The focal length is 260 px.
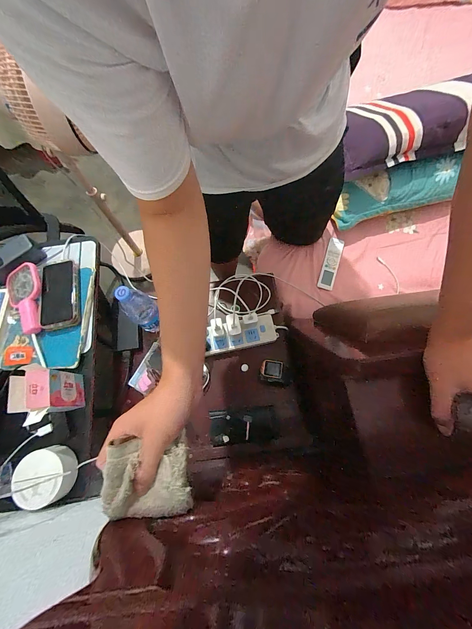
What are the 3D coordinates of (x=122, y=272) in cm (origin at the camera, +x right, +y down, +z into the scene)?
(-58.7, -21.8, 132.3)

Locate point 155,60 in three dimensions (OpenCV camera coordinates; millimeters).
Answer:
(-62, -197, 198)

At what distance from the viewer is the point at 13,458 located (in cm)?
46.2

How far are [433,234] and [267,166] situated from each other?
68.6cm

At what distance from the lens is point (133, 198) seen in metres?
1.707

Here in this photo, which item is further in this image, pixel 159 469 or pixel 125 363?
pixel 125 363

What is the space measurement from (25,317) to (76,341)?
4.74 inches

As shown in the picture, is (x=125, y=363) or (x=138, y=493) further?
(x=125, y=363)

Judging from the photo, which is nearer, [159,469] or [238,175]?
[159,469]

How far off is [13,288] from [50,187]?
1.363 m

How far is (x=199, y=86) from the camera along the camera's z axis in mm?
228

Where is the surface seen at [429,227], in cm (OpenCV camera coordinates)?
(64.1, -28.7, 84.6)

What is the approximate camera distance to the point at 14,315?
563mm

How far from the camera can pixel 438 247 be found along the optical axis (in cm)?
82.9

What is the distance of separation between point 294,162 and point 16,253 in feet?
2.127

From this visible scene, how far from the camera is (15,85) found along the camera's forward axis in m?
0.574

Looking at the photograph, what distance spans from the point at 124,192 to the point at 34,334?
1.436 m

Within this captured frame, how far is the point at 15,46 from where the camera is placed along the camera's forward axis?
173 millimetres

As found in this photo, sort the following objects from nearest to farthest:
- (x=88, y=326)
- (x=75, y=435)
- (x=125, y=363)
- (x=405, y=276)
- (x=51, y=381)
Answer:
(x=51, y=381), (x=75, y=435), (x=88, y=326), (x=125, y=363), (x=405, y=276)

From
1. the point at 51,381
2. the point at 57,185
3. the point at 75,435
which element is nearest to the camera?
the point at 51,381

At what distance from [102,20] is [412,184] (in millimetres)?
927

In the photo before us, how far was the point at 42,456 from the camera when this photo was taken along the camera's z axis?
464 mm

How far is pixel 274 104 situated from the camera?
11.64 inches
